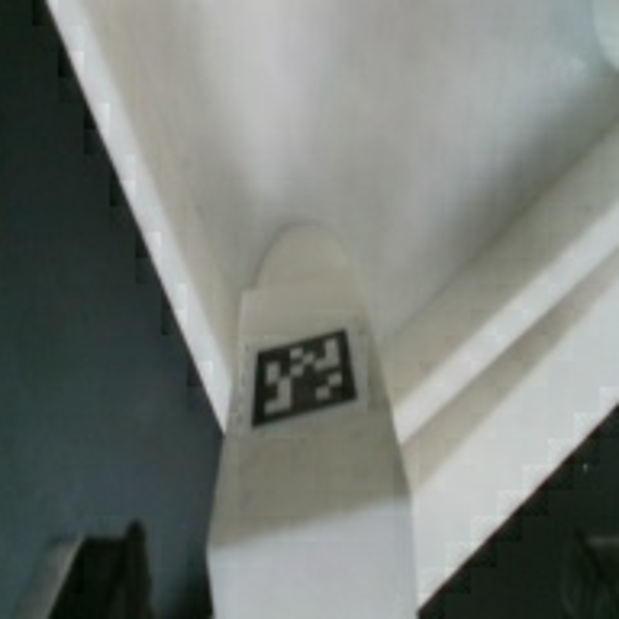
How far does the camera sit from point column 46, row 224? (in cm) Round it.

16 centimeters.

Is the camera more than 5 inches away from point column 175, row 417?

Yes.

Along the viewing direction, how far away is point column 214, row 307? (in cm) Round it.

15 centimeters.

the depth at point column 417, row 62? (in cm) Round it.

15 centimeters.

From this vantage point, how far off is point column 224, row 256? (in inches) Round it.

6 inches.

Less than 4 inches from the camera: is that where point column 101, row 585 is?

Yes.

